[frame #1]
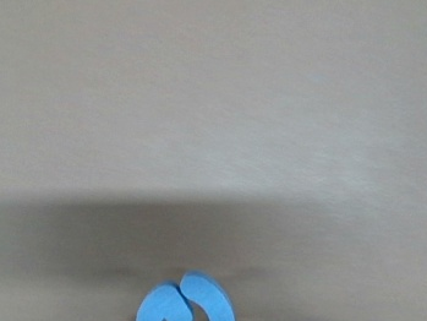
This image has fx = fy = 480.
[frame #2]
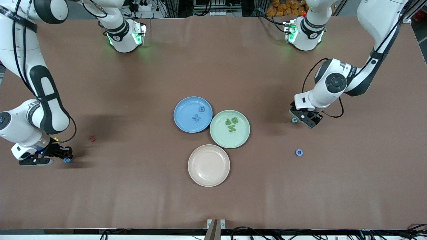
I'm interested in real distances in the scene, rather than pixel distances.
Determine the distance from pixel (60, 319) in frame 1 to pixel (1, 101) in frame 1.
~0.084 metres

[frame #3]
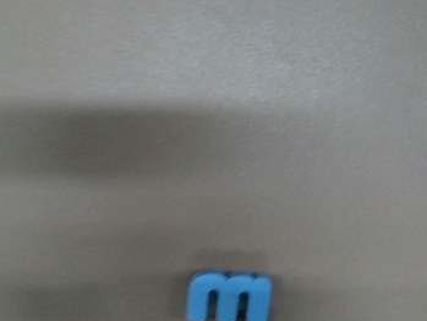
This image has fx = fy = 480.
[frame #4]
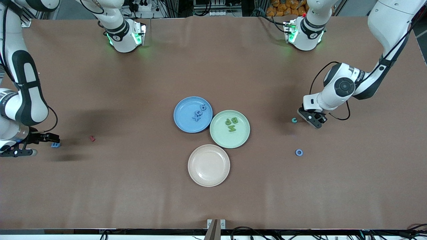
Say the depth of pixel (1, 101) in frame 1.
~0.179 metres

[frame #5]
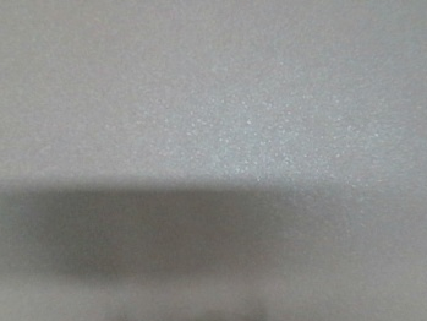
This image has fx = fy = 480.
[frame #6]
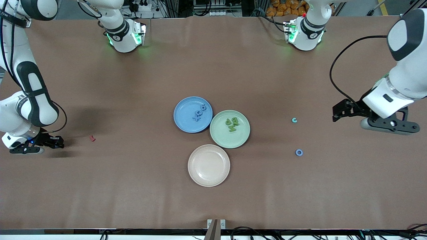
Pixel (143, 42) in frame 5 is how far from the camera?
~0.158 metres

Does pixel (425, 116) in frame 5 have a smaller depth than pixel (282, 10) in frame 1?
Yep

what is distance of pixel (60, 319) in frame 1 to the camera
~0.170 metres

